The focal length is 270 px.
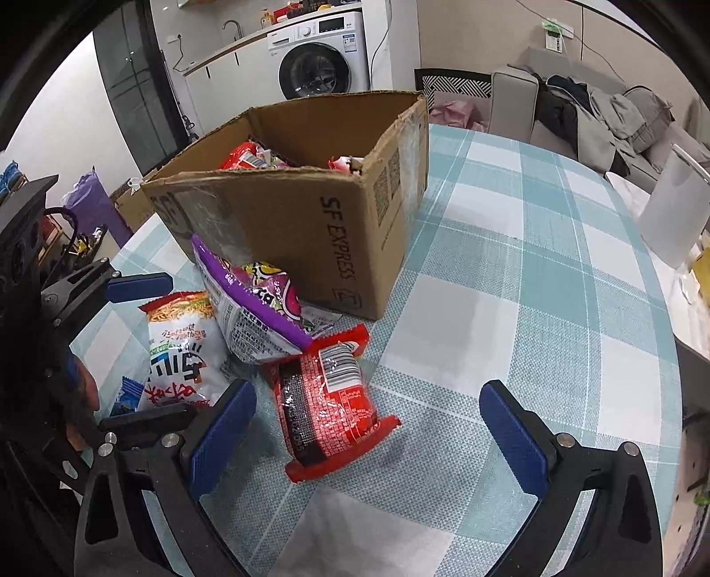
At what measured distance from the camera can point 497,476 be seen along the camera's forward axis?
0.400 feet

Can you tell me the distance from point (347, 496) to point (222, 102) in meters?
3.09

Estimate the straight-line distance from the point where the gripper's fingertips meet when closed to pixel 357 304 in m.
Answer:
0.06

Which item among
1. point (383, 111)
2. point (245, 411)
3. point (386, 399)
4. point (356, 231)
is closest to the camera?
point (245, 411)

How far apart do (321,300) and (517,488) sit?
0.18 m

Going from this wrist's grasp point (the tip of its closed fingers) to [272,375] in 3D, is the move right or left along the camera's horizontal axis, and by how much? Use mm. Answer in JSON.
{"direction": "left", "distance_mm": 59}

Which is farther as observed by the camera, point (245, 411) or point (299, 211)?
point (299, 211)

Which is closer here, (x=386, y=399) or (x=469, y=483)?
(x=469, y=483)

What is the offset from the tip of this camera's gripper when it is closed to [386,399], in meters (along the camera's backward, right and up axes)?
(-0.030, 0.010, -0.019)

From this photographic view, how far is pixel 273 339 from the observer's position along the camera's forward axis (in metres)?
0.13

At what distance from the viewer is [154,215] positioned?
14.23 inches

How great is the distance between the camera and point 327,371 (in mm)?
140

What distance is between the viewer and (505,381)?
155mm

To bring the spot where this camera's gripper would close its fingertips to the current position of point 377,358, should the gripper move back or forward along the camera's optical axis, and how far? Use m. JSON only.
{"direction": "forward", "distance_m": 0.046}

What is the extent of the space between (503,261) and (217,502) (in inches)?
11.27

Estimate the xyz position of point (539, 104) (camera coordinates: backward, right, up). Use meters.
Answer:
(-0.776, 0.766, 0.906)

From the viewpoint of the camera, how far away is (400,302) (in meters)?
0.20

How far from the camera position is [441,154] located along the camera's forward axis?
13.45 inches

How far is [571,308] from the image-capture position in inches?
7.02

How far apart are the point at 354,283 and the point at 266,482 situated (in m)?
0.13

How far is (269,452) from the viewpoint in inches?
5.66

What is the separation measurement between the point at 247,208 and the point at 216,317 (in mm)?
65

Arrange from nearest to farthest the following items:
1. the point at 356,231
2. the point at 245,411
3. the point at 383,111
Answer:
1. the point at 245,411
2. the point at 356,231
3. the point at 383,111

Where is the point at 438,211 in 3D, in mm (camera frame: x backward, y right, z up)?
(-258, 71, 97)

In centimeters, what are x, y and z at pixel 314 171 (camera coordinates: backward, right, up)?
(-10.3, -2.2, 5.8)

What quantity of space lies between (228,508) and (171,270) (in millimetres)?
263

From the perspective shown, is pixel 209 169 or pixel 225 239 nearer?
pixel 225 239
